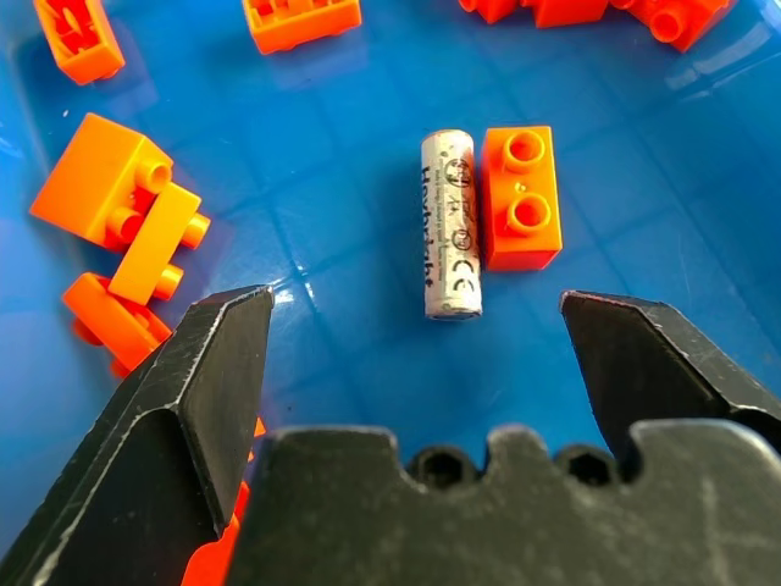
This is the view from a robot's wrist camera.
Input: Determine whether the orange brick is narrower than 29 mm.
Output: yes
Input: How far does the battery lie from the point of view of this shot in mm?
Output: 120
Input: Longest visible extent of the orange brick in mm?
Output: 36
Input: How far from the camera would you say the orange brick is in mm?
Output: 117
